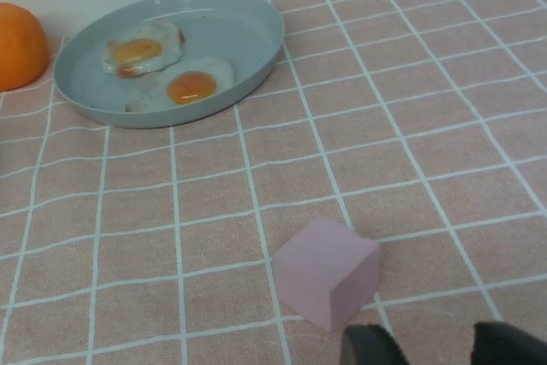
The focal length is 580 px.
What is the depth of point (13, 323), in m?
0.31
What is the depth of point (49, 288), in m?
0.33
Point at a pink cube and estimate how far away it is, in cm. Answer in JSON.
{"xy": [327, 272], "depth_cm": 24.9}
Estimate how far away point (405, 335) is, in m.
0.26
